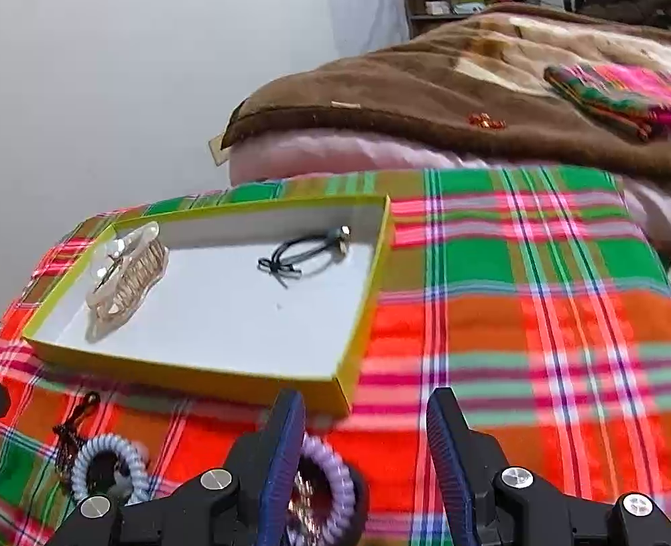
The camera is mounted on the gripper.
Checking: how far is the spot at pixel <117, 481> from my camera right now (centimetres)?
Somewhere near 17.3 centimetres.
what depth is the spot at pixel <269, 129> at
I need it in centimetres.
Close to 54.9 centimetres.
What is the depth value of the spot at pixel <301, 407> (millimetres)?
Maybe 111 millimetres.
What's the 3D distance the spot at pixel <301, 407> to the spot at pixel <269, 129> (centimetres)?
Just about 50.5 centimetres.
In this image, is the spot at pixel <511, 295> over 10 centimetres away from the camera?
yep
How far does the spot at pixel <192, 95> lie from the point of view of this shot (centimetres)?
Roughly 112.0 centimetres.
